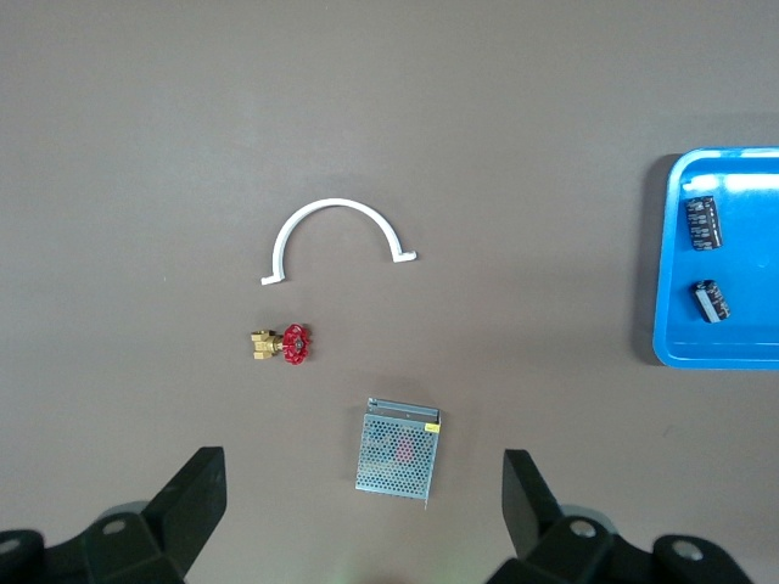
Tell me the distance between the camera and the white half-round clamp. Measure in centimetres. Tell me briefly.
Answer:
The white half-round clamp sits 58.4 cm from the camera.
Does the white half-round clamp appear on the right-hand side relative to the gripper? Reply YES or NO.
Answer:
YES
